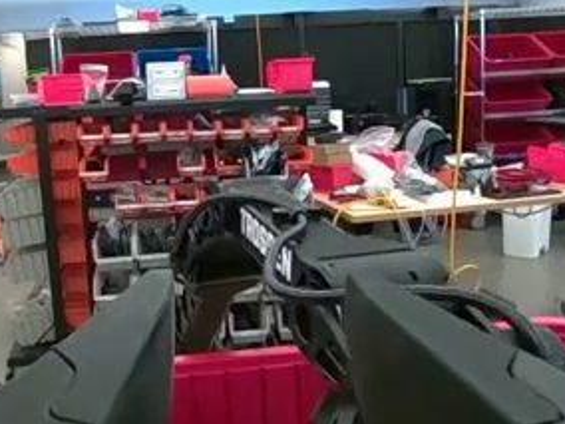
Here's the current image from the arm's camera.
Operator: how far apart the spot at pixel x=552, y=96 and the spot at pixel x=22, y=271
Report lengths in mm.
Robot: 3775 millimetres
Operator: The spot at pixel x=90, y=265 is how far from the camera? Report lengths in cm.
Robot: 258.6 centimetres
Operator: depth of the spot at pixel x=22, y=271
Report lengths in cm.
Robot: 275.2 centimetres
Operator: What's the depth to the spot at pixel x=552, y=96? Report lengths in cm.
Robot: 474.4 centimetres
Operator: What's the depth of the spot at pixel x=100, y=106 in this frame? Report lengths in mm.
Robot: 2264 millimetres
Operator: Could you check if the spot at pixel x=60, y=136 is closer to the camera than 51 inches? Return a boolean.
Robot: false
